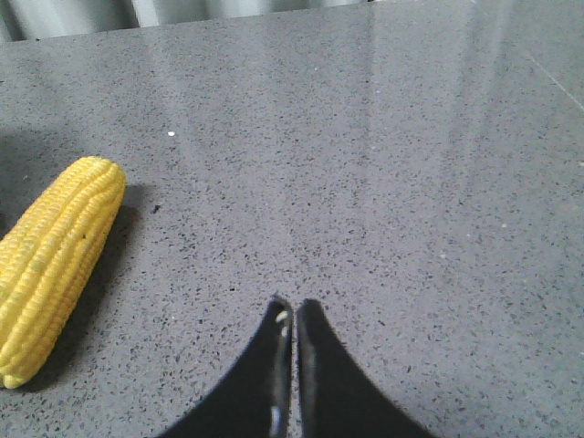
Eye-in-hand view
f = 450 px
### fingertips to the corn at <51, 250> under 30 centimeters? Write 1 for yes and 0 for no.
1

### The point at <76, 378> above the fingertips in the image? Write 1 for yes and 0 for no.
0

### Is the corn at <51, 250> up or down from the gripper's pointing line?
down

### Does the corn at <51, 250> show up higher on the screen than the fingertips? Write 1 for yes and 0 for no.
1

